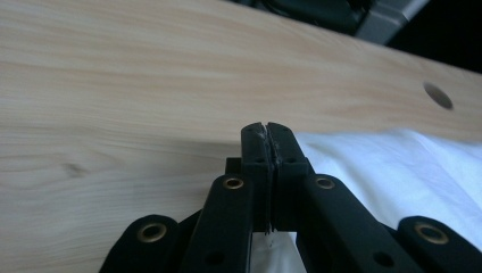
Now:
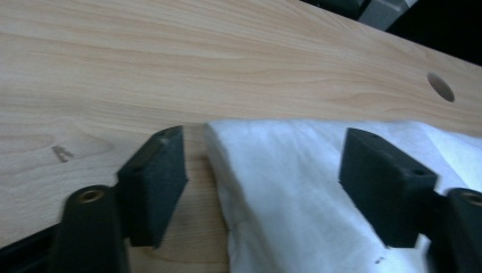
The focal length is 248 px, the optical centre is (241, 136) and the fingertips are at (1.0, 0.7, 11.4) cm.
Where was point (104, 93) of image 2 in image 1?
[113, 114]
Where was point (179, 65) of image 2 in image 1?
[180, 86]
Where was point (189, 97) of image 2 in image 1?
[191, 115]
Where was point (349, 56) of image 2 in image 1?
[345, 71]
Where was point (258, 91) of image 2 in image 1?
[256, 107]
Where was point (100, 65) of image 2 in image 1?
[109, 89]
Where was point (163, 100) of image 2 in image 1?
[167, 119]
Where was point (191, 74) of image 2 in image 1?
[192, 94]
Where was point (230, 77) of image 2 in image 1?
[229, 95]
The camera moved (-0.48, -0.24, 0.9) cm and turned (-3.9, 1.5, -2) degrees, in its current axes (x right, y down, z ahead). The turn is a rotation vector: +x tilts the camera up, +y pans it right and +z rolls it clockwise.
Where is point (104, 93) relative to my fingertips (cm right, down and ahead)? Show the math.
In image 1: (113, 114)
Lens distortion: small
Corrected for the turn = (113, 114) rotated by (3.9, -1.5, 2) degrees = (105, 92)
Shift in x = 105 − 104 = 1 px, too small to triangulate
Depth ≈ 13.7 cm
Right of the camera = (x − centre x) × depth ÷ focal length = (104 − 241) × 13.7 ÷ 248 = -7.6 cm
Down from the camera = (y − centre y) × depth ÷ focal length = (93 − 136) × 13.7 ÷ 248 = -2.4 cm
From the fingertips = (right, down, depth) − fingertips = (-7.6, -2.4, 13.7) − (1.0, 0.7, 11.4) = (-8.6, -3.1, 2.3) cm
Between the fingers? no
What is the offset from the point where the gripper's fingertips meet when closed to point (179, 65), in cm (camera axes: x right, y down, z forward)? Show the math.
In image 1: (180, 86)
Lens distortion: small
Corrected for the turn = (180, 86) rotated by (3.9, -1.5, 2) degrees = (174, 65)
Shift in x = 174 − 179 = -5 px, too small to triangulate
Depth ≈ 16.9 cm
Right of the camera = (x − centre x) × depth ÷ focal length = (179 − 241) × 16.9 ÷ 248 = -4.2 cm
Down from the camera = (y − centre y) × depth ÷ focal length = (65 − 136) × 16.9 ÷ 248 = -4.8 cm
From the fingertips = (right, down, depth) − fingertips = (-4.2, -4.8, 16.9) − (1.0, 0.7, 11.4) = (-5.2, -5.5, 5.5) cm
Between the fingers? no
